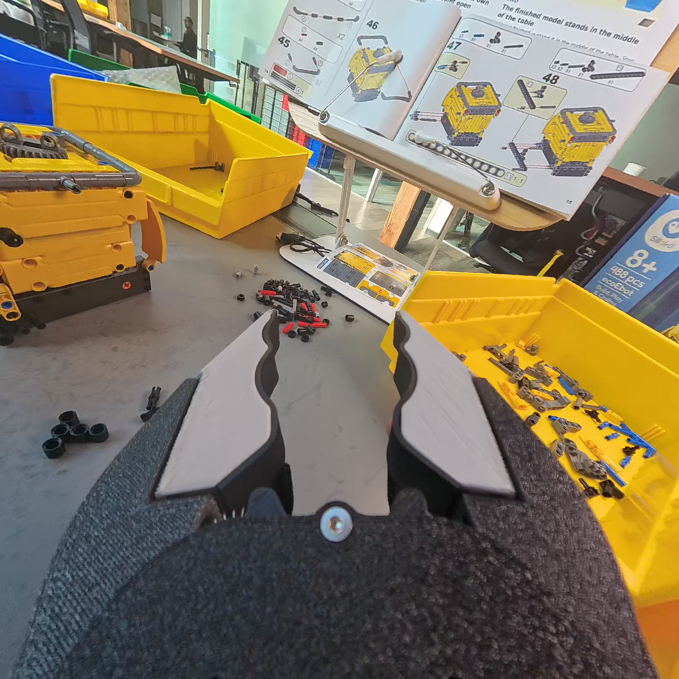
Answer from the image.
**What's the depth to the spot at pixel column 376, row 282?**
About 0.399 meters

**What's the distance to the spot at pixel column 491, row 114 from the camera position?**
About 0.271 meters

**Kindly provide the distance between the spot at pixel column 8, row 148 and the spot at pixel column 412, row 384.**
About 0.248 meters

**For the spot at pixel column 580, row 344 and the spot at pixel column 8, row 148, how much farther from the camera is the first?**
About 0.206 meters

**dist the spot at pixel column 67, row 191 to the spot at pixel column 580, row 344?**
About 0.512 meters

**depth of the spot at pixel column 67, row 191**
About 0.160 meters

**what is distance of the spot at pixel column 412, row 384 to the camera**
About 0.091 meters

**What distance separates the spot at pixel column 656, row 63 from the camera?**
About 0.238 meters

